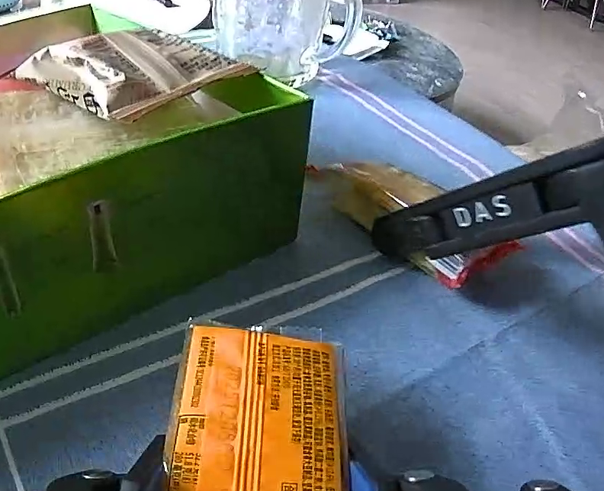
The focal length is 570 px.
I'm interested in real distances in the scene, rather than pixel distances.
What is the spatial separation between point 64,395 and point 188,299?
0.06 metres

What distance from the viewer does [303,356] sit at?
0.483 feet

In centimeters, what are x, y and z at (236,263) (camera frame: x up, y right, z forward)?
(-0.7, -2.7, 23.2)

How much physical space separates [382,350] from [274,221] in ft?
0.23

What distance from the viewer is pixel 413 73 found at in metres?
1.00

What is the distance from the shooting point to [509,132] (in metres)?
1.81

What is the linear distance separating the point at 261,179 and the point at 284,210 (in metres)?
0.02

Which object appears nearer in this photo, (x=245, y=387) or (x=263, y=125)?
(x=245, y=387)

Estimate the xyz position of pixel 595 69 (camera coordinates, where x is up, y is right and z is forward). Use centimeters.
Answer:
(98.2, 158.5, 270.9)

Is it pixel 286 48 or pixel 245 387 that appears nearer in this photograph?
pixel 245 387

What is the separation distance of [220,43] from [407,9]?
2.75 meters

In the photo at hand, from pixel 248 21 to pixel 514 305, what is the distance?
0.25 meters

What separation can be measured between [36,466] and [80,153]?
0.364ft

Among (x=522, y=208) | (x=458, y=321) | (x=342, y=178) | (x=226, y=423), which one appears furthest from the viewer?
(x=342, y=178)

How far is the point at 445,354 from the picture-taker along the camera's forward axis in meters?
0.21

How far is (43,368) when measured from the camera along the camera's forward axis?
183mm

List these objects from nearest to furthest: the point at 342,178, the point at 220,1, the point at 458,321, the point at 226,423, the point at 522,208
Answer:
the point at 226,423
the point at 522,208
the point at 458,321
the point at 342,178
the point at 220,1

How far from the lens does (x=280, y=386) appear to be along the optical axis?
139 millimetres

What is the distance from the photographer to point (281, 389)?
0.14 m

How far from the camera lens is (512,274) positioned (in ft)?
0.83

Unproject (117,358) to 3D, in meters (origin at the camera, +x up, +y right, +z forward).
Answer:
(-0.039, -0.065, 0.191)

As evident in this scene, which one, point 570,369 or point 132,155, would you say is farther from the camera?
point 570,369

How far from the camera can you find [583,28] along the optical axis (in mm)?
3491
